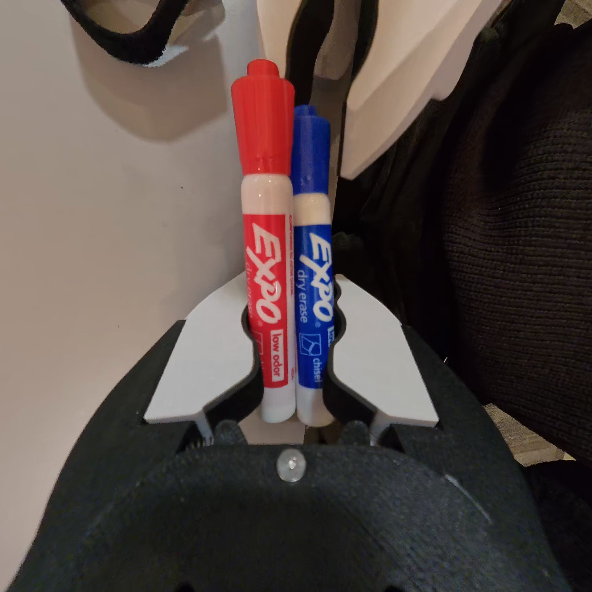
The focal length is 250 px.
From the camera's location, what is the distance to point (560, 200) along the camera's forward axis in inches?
6.44

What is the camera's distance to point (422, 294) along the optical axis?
24.7cm

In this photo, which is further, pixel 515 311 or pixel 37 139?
pixel 515 311

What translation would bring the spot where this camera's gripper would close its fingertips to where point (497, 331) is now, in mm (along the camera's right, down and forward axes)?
(155, 36, 44)

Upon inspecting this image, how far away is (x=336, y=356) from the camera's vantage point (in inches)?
3.13

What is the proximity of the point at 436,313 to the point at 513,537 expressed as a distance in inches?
9.03

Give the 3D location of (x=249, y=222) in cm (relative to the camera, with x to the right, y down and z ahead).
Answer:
(-1.5, -2.3, 7.8)

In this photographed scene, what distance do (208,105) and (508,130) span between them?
0.715 feet

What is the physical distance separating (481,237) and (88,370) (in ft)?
0.874

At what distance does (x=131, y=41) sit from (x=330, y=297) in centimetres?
12.4

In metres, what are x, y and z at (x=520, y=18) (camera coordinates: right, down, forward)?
(0.207, -0.255, 0.228)

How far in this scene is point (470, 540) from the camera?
4.1 centimetres

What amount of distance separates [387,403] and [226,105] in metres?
0.150

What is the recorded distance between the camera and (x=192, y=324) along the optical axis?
9.3 centimetres

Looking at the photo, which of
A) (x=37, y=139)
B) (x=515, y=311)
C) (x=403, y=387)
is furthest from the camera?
(x=515, y=311)

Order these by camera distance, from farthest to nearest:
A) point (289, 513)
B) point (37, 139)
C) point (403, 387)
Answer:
point (37, 139) → point (403, 387) → point (289, 513)

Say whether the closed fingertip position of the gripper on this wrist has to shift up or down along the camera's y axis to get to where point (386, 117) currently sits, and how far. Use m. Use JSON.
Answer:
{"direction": "up", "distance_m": 0.044}

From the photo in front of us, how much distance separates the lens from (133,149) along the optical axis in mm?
117

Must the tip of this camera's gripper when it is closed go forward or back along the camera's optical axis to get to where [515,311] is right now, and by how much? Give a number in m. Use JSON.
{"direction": "forward", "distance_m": 0.034}

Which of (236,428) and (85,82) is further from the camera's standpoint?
(85,82)

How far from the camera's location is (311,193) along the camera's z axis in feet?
0.280

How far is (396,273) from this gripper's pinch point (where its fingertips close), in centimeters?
15.1

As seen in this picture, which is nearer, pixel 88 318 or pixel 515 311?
pixel 88 318

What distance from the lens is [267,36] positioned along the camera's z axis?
0.083 meters

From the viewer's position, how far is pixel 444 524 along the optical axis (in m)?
0.043

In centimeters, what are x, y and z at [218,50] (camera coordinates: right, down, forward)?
(-3.8, -11.9, 12.0)

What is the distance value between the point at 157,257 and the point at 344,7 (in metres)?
0.136
